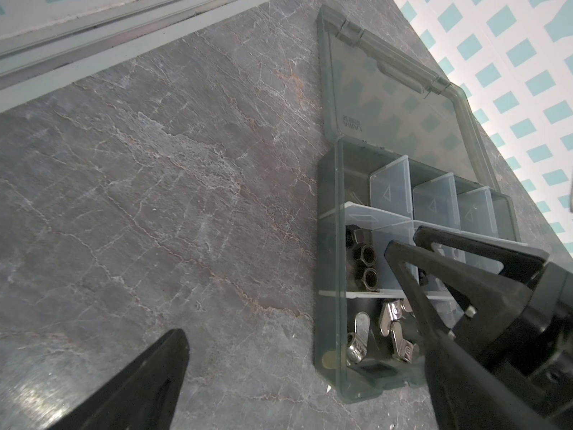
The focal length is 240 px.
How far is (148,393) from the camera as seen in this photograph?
86mm

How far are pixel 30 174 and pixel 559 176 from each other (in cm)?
76.1

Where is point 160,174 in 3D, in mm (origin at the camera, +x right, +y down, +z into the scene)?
(-98, -30, 196)

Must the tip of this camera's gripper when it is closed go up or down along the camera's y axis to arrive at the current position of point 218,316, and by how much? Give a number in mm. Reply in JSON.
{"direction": "down", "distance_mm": 25}

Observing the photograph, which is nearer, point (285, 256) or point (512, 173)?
point (285, 256)

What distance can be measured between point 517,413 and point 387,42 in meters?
0.419

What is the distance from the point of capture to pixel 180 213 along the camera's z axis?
0.196 meters

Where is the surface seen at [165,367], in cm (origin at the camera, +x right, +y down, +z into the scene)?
(-4.4, 5.2, 9.3)

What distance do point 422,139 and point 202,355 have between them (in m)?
0.370

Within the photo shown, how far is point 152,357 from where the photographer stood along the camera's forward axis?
8.6 cm

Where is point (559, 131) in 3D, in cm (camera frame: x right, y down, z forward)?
(50.1, -14.3, 39.8)

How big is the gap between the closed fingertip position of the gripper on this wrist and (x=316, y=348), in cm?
12.9

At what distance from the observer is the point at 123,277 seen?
17.3cm

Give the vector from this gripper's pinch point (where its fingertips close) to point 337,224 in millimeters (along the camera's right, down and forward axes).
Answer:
(37, -41, 102)

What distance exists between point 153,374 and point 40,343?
120mm

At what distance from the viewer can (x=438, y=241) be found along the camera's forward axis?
0.605 ft

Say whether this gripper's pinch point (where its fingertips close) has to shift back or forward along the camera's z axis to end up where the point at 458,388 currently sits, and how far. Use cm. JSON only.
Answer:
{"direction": "back", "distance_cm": 2.6}

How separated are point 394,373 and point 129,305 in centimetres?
20.8

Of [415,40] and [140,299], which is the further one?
[415,40]

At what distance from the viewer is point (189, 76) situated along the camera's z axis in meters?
0.223

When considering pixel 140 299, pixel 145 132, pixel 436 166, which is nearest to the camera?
pixel 140 299

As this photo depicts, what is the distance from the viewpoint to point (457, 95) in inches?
15.92

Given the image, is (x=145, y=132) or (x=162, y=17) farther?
(x=162, y=17)

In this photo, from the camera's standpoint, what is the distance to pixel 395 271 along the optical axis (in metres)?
0.174

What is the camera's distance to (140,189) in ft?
0.619

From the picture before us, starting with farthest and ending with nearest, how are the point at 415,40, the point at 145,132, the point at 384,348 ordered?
1. the point at 415,40
2. the point at 384,348
3. the point at 145,132

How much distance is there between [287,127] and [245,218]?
0.104 meters
